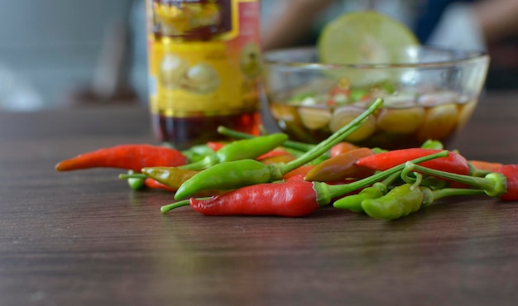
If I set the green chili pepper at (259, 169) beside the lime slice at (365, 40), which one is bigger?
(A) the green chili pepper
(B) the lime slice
(A) the green chili pepper
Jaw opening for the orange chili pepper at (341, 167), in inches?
0.3 inches
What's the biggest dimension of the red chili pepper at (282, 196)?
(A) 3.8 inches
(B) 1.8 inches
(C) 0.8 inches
(A) 3.8 inches
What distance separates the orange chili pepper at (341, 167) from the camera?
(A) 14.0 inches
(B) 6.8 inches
(A) 14.0 inches
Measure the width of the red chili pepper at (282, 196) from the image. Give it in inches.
0.4 inches
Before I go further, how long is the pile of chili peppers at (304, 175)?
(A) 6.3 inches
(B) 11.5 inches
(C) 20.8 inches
(A) 6.3 inches
